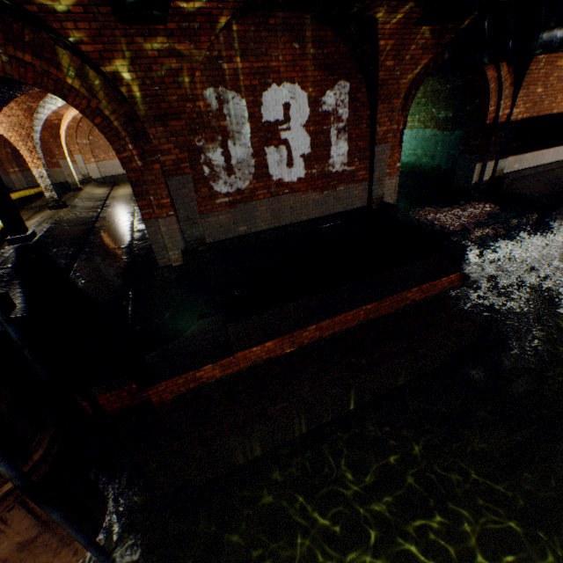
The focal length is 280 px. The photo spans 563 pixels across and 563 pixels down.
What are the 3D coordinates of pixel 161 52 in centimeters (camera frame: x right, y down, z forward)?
(-178, -341, 418)

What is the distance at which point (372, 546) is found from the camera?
6145 mm

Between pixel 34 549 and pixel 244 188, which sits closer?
pixel 34 549

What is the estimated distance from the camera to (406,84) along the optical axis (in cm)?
640

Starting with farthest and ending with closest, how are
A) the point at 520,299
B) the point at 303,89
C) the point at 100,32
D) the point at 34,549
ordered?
the point at 520,299 → the point at 303,89 → the point at 100,32 → the point at 34,549

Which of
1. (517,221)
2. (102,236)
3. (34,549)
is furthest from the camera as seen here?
(102,236)

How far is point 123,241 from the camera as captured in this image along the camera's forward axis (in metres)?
9.95

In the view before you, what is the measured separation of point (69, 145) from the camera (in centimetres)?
1966

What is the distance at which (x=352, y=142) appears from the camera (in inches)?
274

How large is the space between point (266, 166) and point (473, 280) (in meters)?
6.24

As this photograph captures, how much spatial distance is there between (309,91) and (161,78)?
3064 millimetres

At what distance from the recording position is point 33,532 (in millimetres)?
2791

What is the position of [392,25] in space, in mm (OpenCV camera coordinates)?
(2017, -4631, 5102)

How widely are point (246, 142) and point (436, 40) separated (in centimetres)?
440

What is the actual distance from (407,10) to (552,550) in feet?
35.7

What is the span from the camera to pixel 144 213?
5.80m

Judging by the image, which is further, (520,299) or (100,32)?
(520,299)

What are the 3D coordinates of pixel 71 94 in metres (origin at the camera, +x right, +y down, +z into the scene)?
(-3.42, -3.05, 4.59)

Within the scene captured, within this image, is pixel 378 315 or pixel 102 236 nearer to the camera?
pixel 378 315

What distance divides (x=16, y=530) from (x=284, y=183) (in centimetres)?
670

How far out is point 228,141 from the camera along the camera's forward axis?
5.80 metres

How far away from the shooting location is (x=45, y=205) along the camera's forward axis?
53.8ft

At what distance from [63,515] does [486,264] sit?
32.4 ft
